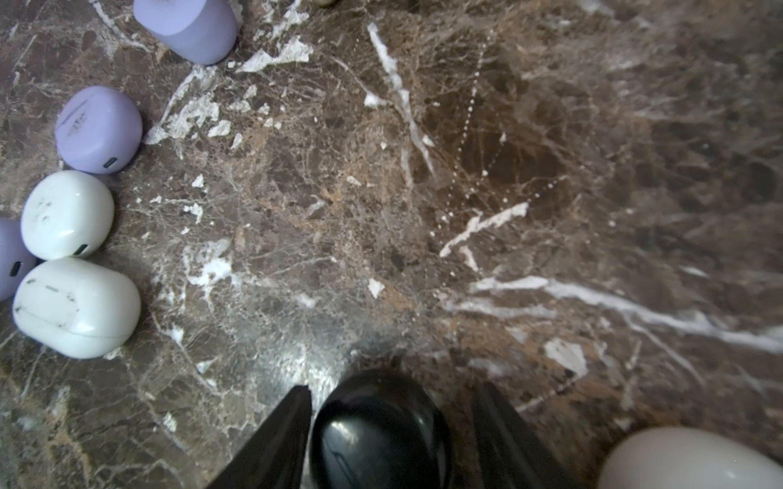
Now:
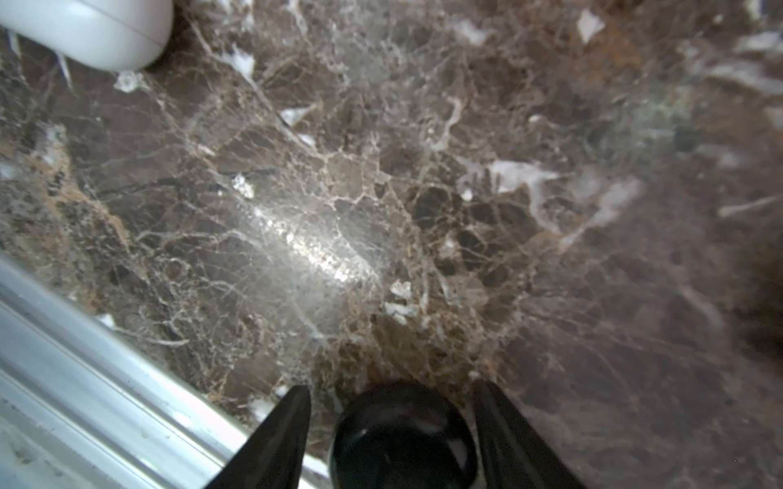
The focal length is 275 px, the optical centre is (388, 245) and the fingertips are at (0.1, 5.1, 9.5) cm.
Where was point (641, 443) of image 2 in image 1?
out of view
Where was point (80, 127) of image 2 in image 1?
[78, 387]
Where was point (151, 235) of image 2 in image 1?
[105, 469]
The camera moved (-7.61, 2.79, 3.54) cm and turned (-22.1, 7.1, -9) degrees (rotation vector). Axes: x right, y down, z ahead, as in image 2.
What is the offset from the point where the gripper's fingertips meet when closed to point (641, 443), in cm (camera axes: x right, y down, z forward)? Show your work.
Match in image 1: out of view, so can't triangulate
Estimated depth ≈ 9.3 cm
Right of the camera ≈ 8.6 cm
Down from the camera ≈ 6.3 cm
From the fingertips = (right, down, depth) − fingertips = (8.6, 6.3, 9.3) − (0.1, 5.1, 9.5) = (8.5, 1.2, -0.2) cm
Would the fingertips close on that exact spot? no
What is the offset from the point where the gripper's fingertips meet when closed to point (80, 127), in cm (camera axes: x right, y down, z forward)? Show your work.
Match in image 1: (78, 387)
Lens distortion: small, but non-square pixels can throw off triangulation
Estimated depth ≈ 10.1 cm
Right of the camera ≈ -11.4 cm
Down from the camera ≈ -4.0 cm
From the fingertips = (right, down, depth) − fingertips = (-11.4, -4.0, 10.1) − (0.1, 5.1, 9.5) = (-11.5, -9.1, 0.6) cm
Would the fingertips close on that exact spot? no
